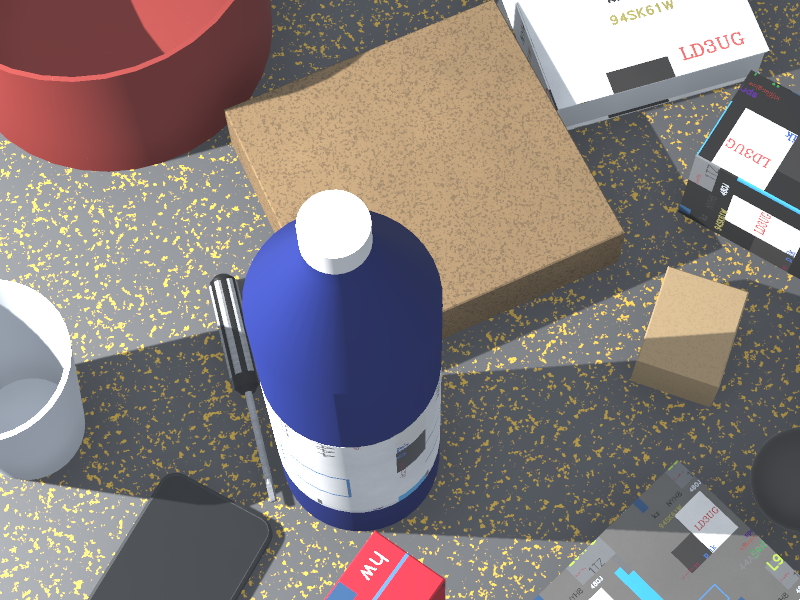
(1) Please verify whether the lens is less than 600 mm from the spot at pixel (798, 500).
Solution: no
(2) Please determine how far apart the box at pixel (689, 336) and the bottle at pixel (349, 360) are.
Solution: 293 mm
(3) Farther one, the box at pixel (689, 336) or the bottle at pixel (349, 360)?
Solution: the box
(4) Which of the spot at pixel (321, 444) or the spot at pixel (223, 337) is the shorter distance from the camera?
Solution: the spot at pixel (321, 444)
(5) How far off is the spot at pixel (247, 254) from the screwdriver at pixel (239, 356)?
Solution: 71 mm
(6) In three-dimensional space, how far apart are the spot at pixel (243, 81) and the spot at pixel (798, 500)?
Solution: 403 mm
(7) Compute the depth of the screwdriver at pixel (239, 356) in camera coordinates.
Solution: 983 mm
(8) Estimate how far from the lens the spot at pixel (243, 81) is.
Solution: 1037 mm
